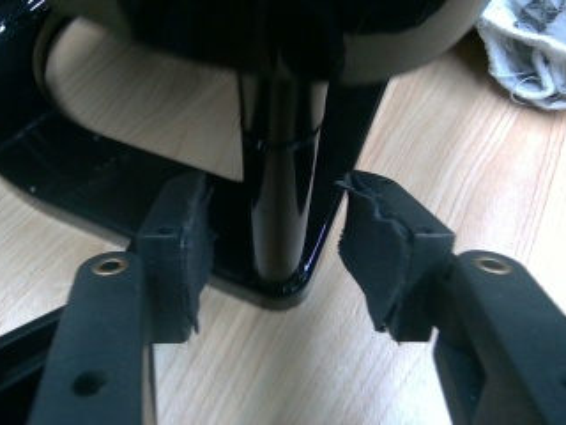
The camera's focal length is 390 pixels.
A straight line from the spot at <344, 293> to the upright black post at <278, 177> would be 2.8 in long.
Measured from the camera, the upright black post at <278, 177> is 3.2 in away.
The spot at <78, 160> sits 6.2 in from the camera.
